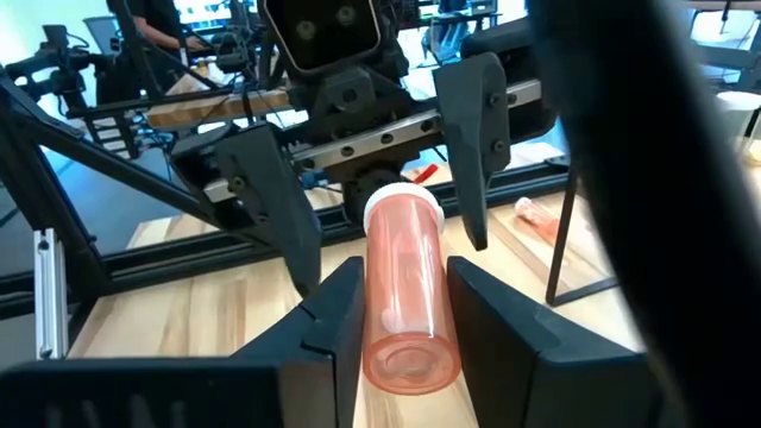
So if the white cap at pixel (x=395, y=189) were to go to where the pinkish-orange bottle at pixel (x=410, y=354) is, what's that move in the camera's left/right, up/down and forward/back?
0.2 cm to the right / 3.7 cm down / 4.0 cm back
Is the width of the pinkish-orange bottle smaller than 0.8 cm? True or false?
false
